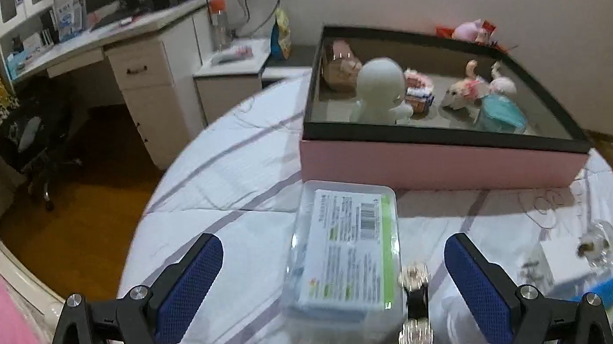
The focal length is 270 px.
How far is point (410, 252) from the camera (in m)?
0.161
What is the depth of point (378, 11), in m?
1.135
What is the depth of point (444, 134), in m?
0.168
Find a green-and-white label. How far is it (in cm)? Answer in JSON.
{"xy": [348, 267], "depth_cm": 12.5}
